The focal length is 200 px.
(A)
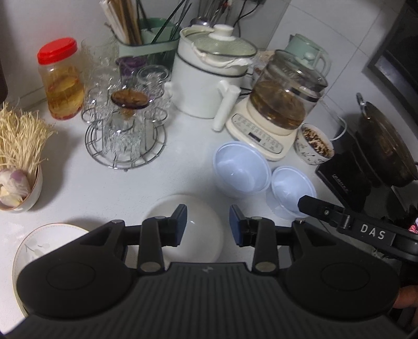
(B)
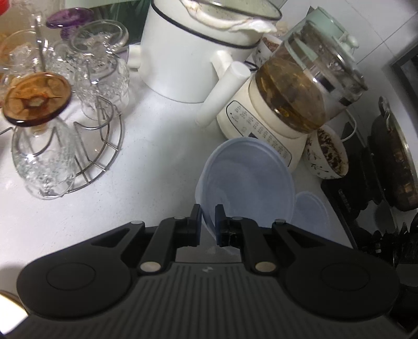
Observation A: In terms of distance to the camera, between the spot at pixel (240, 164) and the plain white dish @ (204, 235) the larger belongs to the spot at pixel (240, 164).
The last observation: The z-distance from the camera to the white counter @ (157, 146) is 26 cm.
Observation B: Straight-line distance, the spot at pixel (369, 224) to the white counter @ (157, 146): 67 cm.
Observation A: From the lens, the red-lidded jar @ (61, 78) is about 29 cm away.
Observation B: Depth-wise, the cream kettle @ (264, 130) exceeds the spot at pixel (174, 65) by 8 cm.
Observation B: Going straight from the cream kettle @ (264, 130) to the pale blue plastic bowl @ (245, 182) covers 13 cm.
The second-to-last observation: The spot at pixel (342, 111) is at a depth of 78 cm.
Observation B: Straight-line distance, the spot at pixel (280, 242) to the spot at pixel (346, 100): 27 cm.
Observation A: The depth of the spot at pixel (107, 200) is 29 cm.
